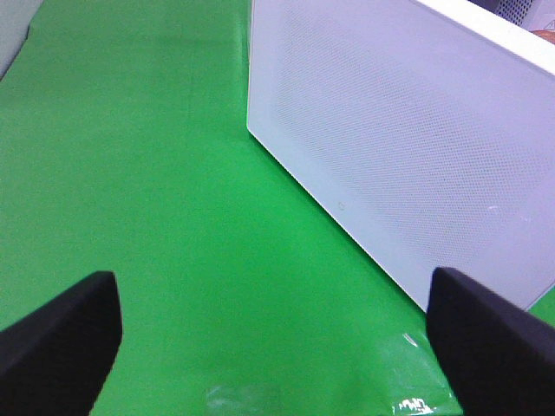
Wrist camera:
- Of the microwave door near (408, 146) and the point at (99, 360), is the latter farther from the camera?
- Nope.
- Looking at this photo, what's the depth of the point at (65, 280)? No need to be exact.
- 0.38m.
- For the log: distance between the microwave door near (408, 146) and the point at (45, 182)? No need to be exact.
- 0.37m.
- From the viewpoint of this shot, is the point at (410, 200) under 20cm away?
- Nope.
